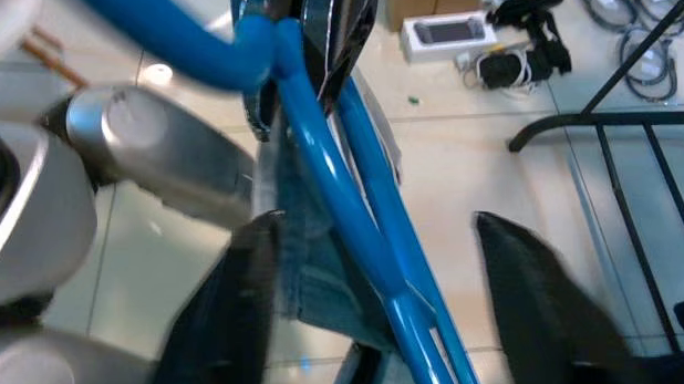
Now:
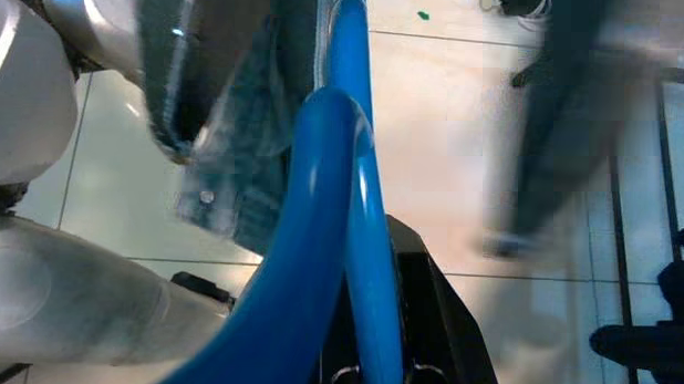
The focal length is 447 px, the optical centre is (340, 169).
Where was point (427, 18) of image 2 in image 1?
[418, 102]
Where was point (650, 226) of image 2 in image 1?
[683, 269]
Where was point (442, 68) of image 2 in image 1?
[439, 145]
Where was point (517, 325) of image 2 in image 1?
out of view
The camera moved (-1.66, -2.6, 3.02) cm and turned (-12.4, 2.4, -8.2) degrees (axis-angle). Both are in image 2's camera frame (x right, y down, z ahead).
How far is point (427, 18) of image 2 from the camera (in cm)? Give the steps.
Match in image 1: (418, 102)
Lens distortion: small
With the camera's turn undone = (418, 102) rotated by (12.4, -2.4, 8.2) degrees = (419, 11)
Shift in x = 419 - 427 = -8 px, too small to triangulate
Depth ≈ 113.1 cm
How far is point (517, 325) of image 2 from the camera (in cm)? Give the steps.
Match in image 1: out of view, so can't triangulate
Depth ≈ 93.3 cm
